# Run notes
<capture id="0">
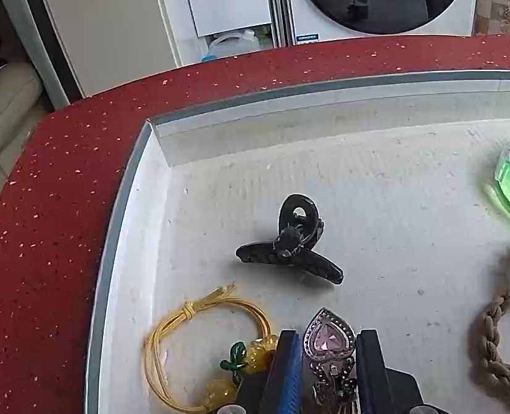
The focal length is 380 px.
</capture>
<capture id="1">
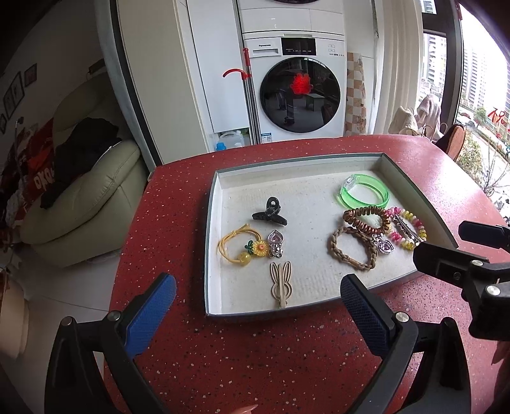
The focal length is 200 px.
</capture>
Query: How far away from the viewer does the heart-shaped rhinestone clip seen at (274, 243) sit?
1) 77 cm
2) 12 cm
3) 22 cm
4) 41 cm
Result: 3
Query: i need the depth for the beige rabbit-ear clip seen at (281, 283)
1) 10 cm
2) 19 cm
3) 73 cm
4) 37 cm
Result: 2
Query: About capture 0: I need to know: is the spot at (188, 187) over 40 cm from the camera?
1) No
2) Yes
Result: 1
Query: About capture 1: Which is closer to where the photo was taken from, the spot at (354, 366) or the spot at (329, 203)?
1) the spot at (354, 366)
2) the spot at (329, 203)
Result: 1
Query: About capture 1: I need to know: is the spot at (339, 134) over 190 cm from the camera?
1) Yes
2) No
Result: 2
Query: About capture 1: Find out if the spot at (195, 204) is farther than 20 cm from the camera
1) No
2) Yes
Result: 2
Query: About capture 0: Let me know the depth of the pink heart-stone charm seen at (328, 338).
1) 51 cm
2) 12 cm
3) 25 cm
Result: 2
